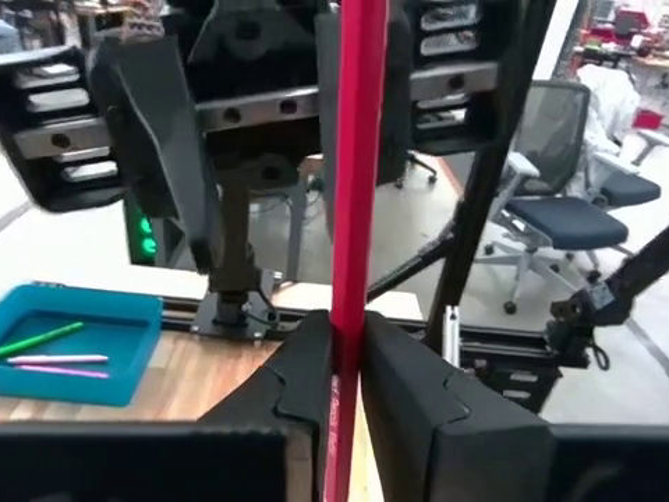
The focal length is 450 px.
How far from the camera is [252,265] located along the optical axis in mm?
741

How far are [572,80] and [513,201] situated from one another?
0.780 metres

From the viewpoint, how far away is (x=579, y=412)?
1948 mm

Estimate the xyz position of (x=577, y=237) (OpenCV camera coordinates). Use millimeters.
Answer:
(1172, -64, 2234)

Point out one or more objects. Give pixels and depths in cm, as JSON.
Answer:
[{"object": "green pen", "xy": [38, 339], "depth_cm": 70.7}]

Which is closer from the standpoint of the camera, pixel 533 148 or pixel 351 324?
pixel 351 324

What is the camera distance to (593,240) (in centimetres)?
226.2

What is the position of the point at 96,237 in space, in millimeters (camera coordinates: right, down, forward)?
(-1454, -81, 2676)

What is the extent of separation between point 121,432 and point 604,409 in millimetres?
2365

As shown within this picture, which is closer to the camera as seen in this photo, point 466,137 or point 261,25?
point 261,25

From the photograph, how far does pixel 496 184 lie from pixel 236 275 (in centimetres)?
42.2

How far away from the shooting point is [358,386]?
11.0cm

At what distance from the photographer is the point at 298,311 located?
848mm

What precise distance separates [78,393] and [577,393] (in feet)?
6.777

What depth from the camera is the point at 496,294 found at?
256.3 centimetres

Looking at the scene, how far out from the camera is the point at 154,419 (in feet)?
2.057

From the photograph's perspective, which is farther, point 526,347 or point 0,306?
point 526,347

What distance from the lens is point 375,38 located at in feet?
0.243
